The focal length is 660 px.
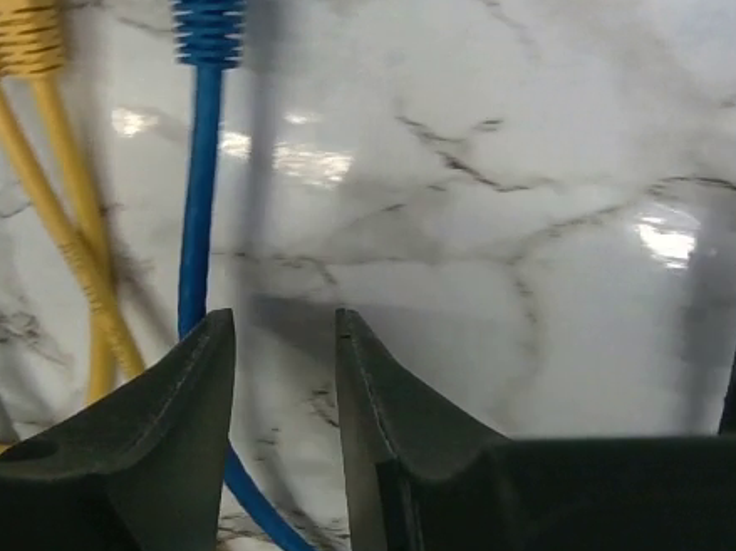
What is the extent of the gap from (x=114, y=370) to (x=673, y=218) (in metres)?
0.140

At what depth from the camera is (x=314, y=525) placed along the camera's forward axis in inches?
7.06

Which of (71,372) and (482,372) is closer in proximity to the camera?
(482,372)

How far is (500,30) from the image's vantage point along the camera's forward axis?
12.0cm

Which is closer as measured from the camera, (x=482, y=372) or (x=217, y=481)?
(x=217, y=481)

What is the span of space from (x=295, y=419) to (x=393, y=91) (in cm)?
8.5

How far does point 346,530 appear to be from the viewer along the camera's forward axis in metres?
0.177

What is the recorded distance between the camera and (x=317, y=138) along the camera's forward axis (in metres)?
0.136

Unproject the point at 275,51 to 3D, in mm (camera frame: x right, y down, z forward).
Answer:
(-19, -46, 131)

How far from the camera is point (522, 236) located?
5.29 inches

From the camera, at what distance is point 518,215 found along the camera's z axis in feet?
0.435

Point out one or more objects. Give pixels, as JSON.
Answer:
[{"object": "blue cable", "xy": [200, 188]}]

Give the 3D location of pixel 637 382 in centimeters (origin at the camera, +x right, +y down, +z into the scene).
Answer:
(5.5, 2.2, 14.1)

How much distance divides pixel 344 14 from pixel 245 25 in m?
0.021

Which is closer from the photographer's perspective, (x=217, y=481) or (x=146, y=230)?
(x=217, y=481)

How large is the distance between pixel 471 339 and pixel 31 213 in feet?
0.377

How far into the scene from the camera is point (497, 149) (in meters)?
0.129

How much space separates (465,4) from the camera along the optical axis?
0.392 feet
